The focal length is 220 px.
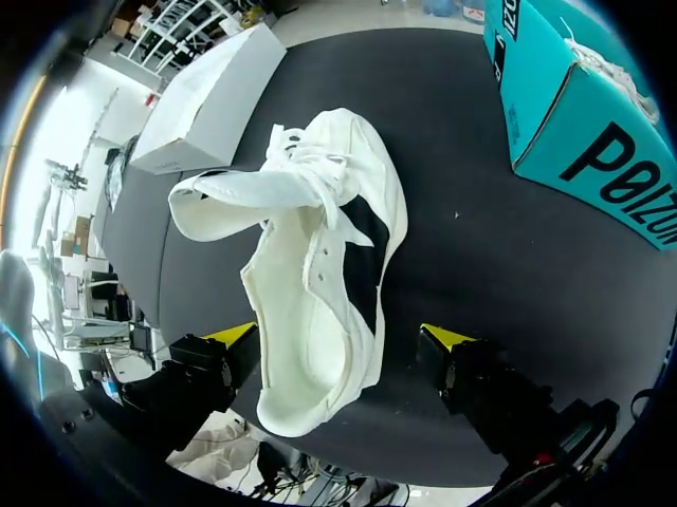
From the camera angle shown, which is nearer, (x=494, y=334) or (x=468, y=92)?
(x=494, y=334)

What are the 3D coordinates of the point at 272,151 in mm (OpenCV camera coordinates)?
(-51, -73, 150)

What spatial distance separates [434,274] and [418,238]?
0.037 meters

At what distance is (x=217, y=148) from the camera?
10.95 inches

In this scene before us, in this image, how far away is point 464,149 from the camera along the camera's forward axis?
0.637 feet

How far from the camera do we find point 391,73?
0.233 meters

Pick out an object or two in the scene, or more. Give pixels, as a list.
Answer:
- white shoe (317, 275)
- teal shoebox (571, 117)

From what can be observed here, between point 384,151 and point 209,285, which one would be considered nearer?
point 384,151

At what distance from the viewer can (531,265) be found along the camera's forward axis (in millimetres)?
159

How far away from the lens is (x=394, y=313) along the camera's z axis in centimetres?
20.5

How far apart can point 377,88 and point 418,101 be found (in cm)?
6.1

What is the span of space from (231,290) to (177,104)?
1.890 ft

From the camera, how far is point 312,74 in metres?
0.282

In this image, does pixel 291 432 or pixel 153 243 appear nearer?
pixel 291 432

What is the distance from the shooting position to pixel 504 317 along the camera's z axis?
16.5 cm

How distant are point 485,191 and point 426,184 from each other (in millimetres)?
62

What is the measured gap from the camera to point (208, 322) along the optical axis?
29.5 cm

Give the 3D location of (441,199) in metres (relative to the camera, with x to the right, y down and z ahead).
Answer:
(0.099, -0.049, 0.200)
